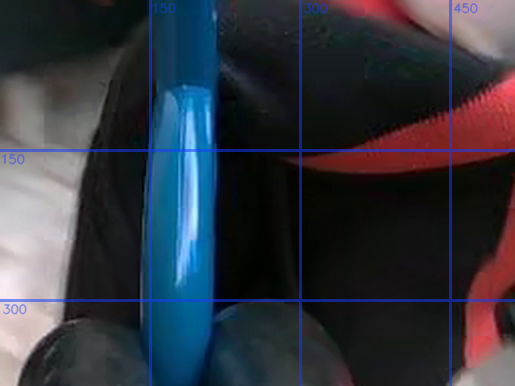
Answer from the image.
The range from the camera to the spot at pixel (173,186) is 99 millimetres.
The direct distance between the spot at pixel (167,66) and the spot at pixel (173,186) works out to 16 millimetres.
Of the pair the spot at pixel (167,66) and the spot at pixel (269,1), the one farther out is the spot at pixel (269,1).
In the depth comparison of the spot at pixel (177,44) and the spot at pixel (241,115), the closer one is the spot at pixel (177,44).
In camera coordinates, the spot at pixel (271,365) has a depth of 80 millimetres.
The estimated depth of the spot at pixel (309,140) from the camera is 130 millimetres.
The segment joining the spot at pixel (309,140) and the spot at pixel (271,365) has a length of 57 millimetres.
